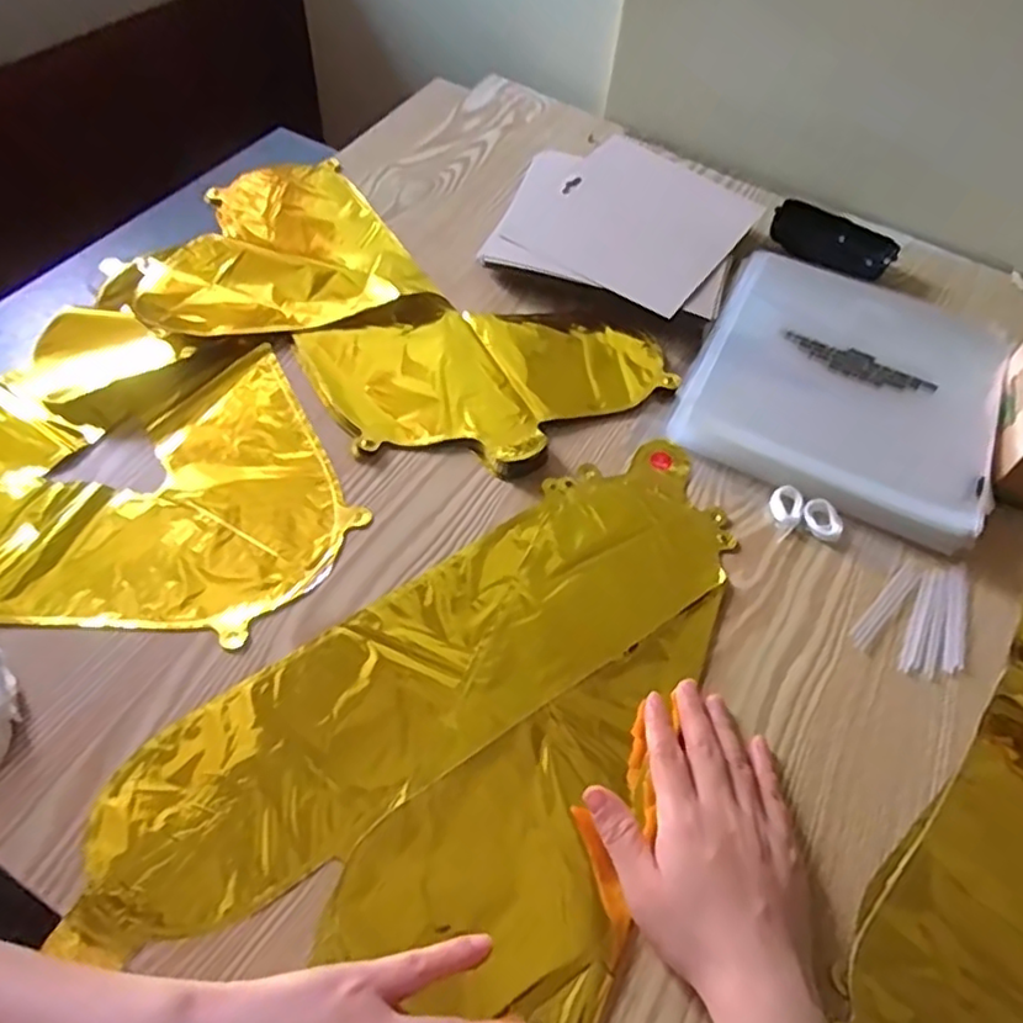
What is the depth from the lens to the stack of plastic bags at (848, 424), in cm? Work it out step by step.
Opposite edges: (684, 379), (992, 503)
Physical size across the line of sight ≈ 25.2 cm
Apparent size = √((992 − 684)² + (503 − 379)²) = 332 px
Focal length ≈ 740 px
Depth = focal length × physical size / apparent size = 740 × 25.2 / 332 = 56.2 cm
